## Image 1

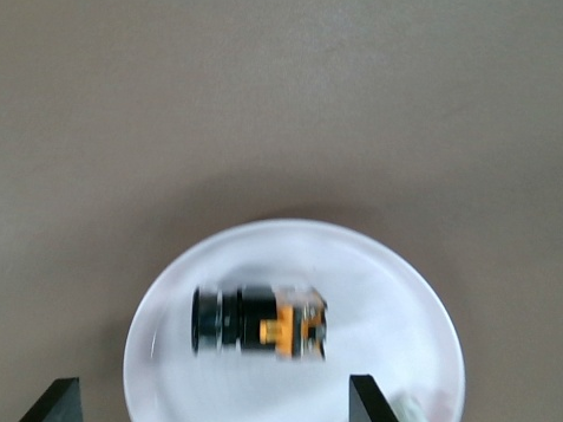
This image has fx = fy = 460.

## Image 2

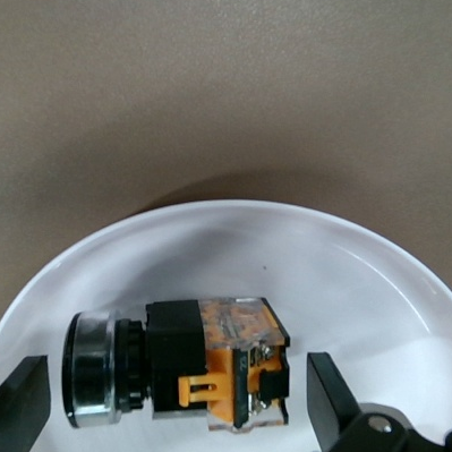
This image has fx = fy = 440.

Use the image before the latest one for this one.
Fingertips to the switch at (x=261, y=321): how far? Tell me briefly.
approx 6.7 centimetres
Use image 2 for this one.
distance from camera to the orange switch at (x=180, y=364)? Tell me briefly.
Around 13.1 centimetres.
